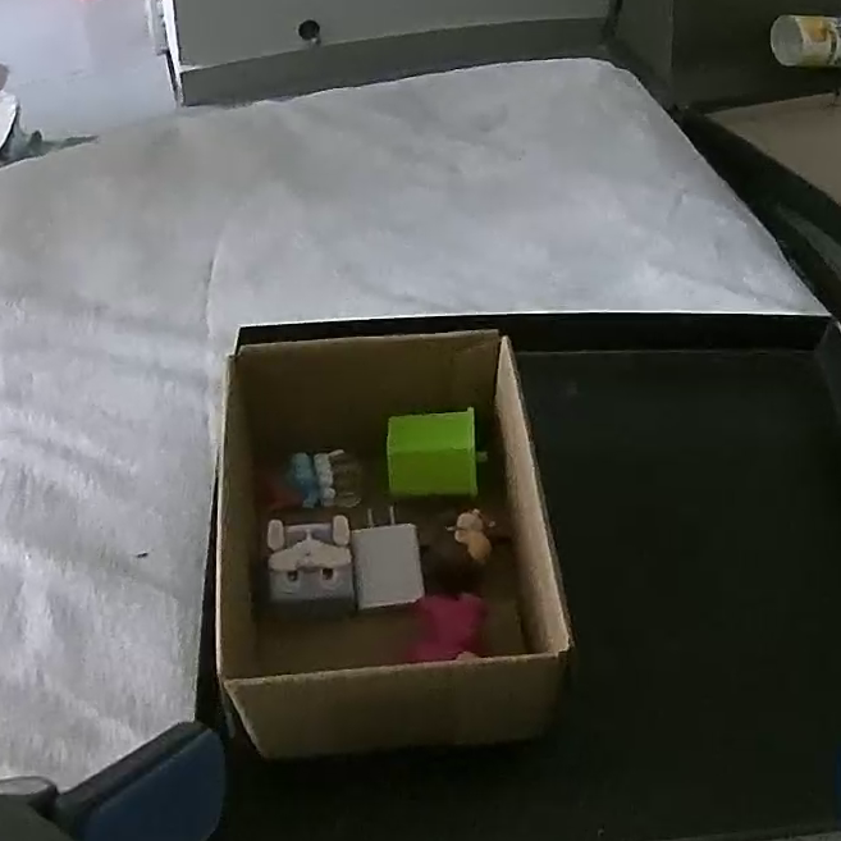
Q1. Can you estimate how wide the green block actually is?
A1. About 4.7 centimeters.

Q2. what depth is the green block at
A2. About 50.2 centimeters.

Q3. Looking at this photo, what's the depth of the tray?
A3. About 55.3 centimeters.

